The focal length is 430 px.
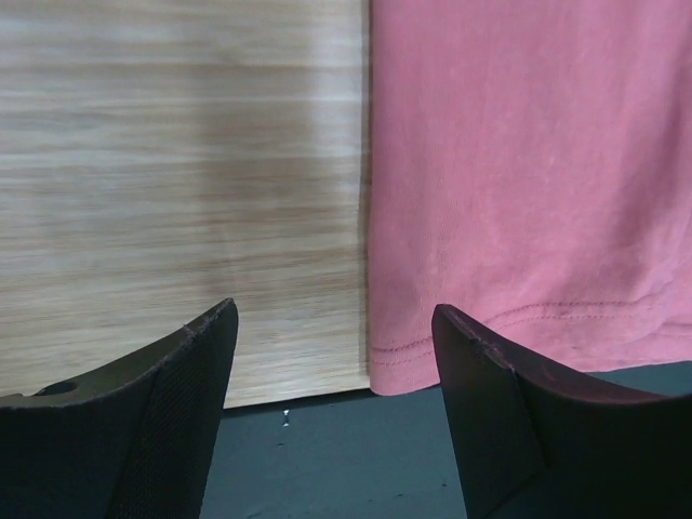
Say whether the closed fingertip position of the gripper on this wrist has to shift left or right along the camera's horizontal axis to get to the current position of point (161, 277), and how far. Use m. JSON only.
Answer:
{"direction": "left", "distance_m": 0.062}

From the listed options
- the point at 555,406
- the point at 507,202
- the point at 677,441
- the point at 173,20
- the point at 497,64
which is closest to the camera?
the point at 677,441

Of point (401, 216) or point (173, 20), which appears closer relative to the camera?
point (173, 20)

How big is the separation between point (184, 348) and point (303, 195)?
0.225 feet

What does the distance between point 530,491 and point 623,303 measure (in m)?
0.157

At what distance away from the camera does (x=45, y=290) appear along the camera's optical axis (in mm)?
141

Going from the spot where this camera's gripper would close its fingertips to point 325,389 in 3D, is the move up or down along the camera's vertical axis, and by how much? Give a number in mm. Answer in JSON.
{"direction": "down", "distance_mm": 36}

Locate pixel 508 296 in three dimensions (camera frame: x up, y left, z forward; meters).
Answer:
(-0.015, -0.070, 0.183)

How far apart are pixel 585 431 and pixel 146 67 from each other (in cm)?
13.9

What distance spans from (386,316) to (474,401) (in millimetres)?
65

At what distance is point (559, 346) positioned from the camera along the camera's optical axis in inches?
7.86

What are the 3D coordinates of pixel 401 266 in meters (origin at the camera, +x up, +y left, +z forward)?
(-0.002, -0.021, 0.165)

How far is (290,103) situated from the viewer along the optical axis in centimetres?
13.6

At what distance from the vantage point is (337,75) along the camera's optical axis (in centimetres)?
13.6

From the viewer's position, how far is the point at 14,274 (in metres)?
0.137

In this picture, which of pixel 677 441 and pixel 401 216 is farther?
pixel 401 216

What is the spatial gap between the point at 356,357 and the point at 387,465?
0.064 meters

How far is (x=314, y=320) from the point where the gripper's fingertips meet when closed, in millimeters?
21

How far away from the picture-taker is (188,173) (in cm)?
13.7

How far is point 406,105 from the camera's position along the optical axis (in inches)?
5.65

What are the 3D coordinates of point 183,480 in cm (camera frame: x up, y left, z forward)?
(-5.2, 3.9, 9.9)

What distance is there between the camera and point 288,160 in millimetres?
143

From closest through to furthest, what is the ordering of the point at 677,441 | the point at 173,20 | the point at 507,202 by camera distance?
the point at 677,441, the point at 173,20, the point at 507,202

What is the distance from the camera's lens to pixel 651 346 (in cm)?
21.0

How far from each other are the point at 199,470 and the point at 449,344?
79mm

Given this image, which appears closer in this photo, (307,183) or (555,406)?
(555,406)

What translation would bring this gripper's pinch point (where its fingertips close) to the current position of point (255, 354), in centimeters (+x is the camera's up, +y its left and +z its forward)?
(-1.8, 3.3, 1.8)
